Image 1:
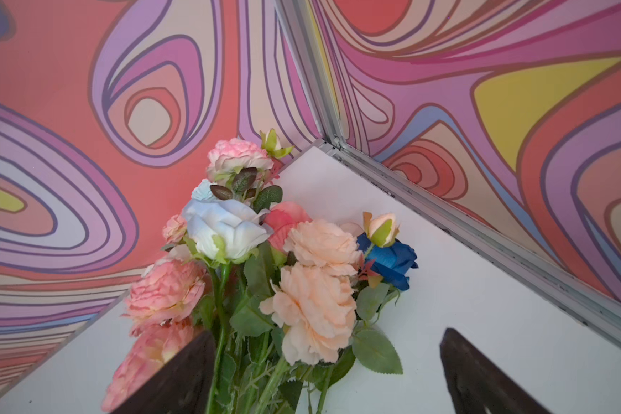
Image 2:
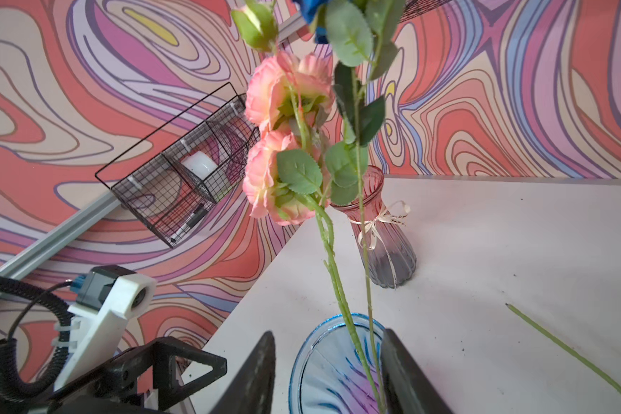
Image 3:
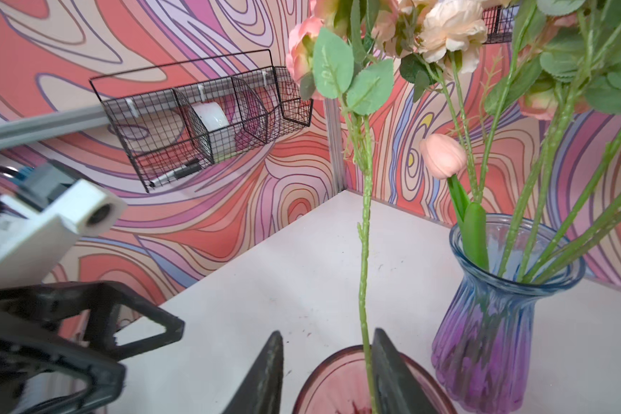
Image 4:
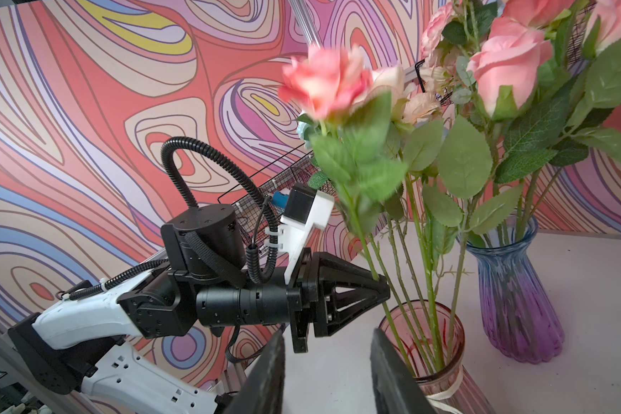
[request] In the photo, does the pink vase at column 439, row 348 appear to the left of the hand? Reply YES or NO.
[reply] NO.
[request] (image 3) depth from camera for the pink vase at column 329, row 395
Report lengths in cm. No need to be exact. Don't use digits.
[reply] Sixteen centimetres.
